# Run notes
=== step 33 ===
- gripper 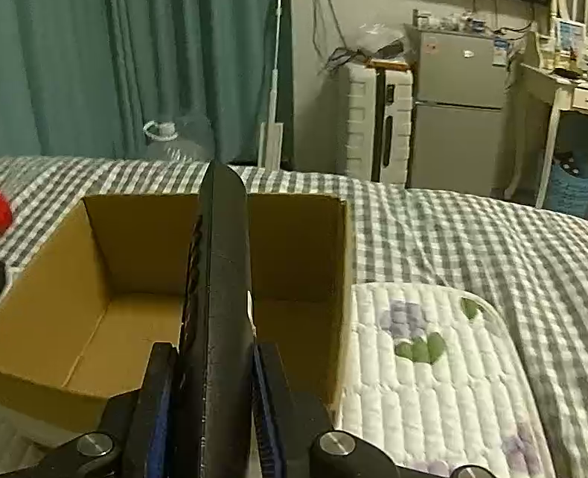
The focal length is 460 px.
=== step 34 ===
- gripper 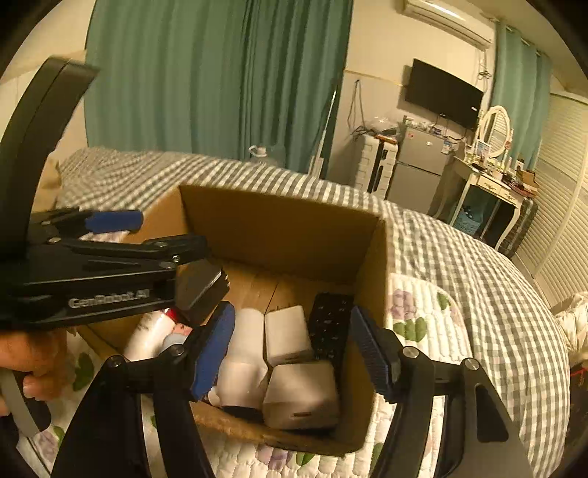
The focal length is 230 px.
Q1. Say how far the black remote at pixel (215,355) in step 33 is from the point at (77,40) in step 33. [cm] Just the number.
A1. 209

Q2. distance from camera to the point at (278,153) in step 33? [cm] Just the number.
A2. 222

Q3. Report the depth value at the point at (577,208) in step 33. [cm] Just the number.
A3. 186

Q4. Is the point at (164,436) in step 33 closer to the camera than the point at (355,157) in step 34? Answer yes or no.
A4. yes

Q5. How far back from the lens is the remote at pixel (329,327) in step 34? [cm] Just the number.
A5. 21

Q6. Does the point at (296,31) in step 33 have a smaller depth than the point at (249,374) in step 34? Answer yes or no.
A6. no

